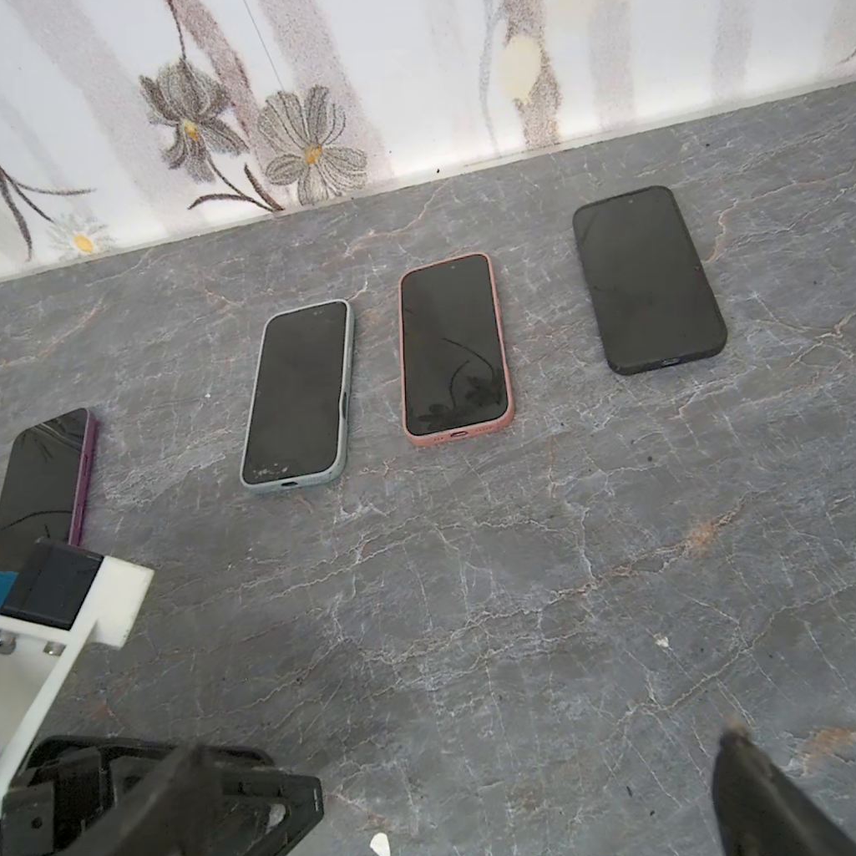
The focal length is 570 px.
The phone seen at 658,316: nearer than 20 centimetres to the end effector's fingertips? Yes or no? No
